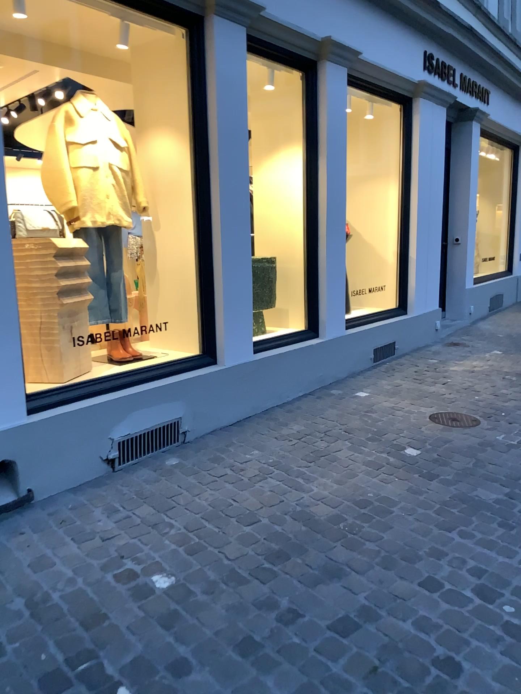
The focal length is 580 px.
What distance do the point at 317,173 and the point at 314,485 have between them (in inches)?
106

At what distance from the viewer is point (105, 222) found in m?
3.70

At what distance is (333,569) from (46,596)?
3.52 ft

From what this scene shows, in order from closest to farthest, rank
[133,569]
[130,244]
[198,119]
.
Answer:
[133,569], [198,119], [130,244]

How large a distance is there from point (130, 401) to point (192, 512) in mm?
844

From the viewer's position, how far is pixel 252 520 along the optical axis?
2627 mm

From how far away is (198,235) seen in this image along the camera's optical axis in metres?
3.85

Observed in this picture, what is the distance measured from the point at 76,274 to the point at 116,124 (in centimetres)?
112

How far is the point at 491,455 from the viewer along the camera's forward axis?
3.31 metres

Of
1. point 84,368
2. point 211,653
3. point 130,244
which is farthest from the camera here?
point 130,244

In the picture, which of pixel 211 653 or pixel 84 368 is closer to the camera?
pixel 211 653

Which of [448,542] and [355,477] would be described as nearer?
[448,542]

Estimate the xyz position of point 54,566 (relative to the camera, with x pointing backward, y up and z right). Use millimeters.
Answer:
(-2264, -894, -806)

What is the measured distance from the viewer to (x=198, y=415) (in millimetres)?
3701

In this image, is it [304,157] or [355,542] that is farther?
[304,157]

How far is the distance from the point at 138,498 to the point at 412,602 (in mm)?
1391

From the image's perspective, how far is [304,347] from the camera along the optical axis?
4.64 meters

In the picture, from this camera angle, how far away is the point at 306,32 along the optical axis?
4.22 metres

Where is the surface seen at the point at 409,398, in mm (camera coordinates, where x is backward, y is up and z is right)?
(-4410, -453, 1151)

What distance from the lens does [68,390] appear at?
3049 millimetres

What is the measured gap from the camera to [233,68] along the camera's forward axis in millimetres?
3664

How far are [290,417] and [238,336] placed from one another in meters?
0.68

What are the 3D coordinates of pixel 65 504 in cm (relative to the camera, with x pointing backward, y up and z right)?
(-278, -80, -94)
